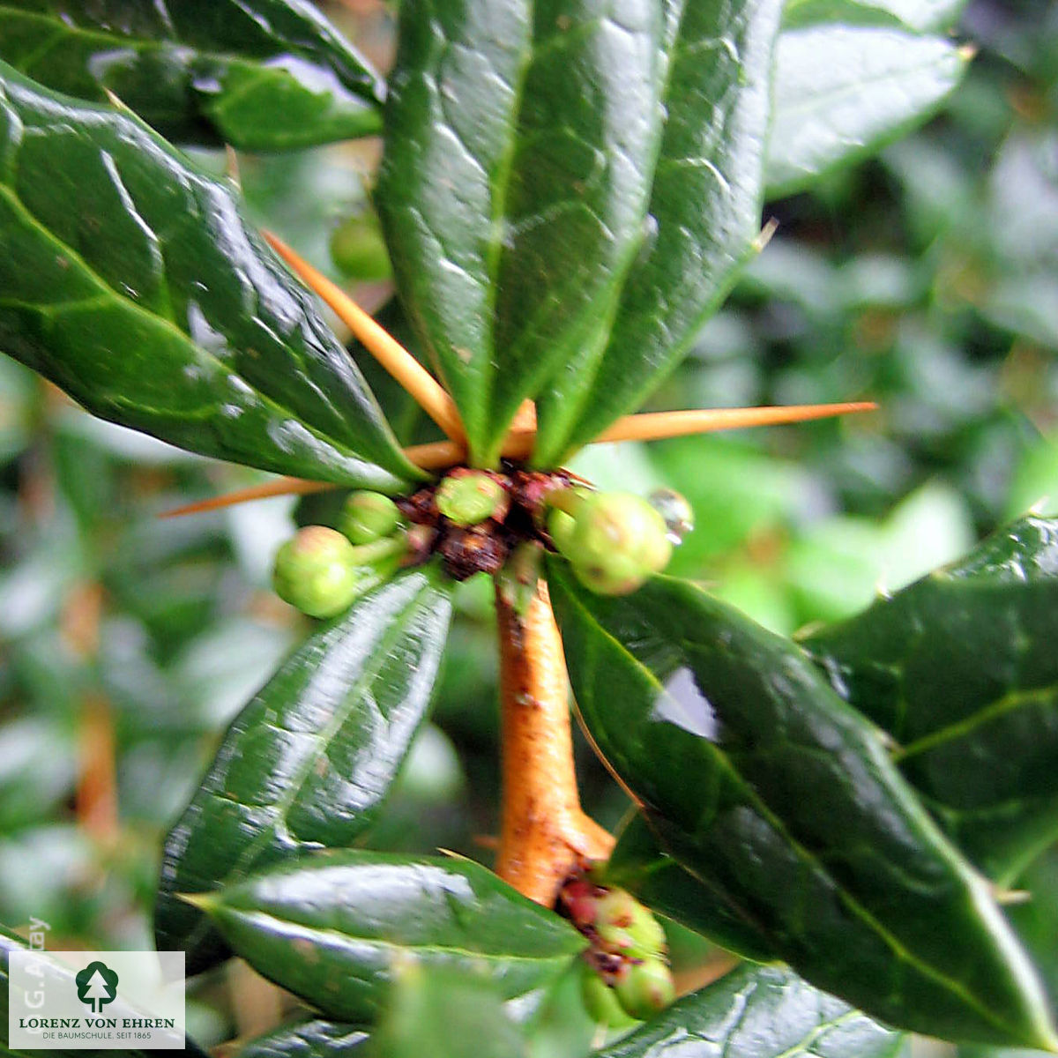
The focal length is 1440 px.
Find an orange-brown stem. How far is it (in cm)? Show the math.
Location: (538, 758)
Edges: (538, 584), (550, 905)
Size in the image = √((550 - 538)² + (905 - 584)²) = 321 px
Actual size ≈ 1.3 cm
Distance from the camera = focal length · actual size / size in the image = 1440 · 1.3 / 321 = 5.8 cm
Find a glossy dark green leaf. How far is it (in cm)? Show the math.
Location: (307, 752)
Edges: (158, 946), (443, 581)
Size in the image = √((443 - 158)² + (946 - 581)²) = 463 px
Actual size ≈ 1.7 cm
Distance from the camera = focal length · actual size / size in the image = 1440 · 1.7 / 463 = 5.3 cm
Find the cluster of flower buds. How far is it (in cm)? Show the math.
Location: (482, 536)
Edges: (276, 555), (689, 517)
Size in the image = √((689 - 276)² + (555 - 517)²) = 415 px
Actual size ≈ 1.6 cm
Distance from the camera = focal length · actual size / size in the image = 1440 · 1.6 / 415 = 5.6 cm
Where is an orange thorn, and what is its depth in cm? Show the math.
Location: (529, 438)
Edges: (164, 512), (868, 401)
Size in the image = √((868 - 164)² + (512 - 401)²) = 713 px
Actual size ≈ 2.8 cm
Distance from the camera = focal length · actual size / size in the image = 1440 · 2.8 / 713 = 5.7 cm
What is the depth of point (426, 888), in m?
0.050
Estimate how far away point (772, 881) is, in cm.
4.7
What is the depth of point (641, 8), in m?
0.050
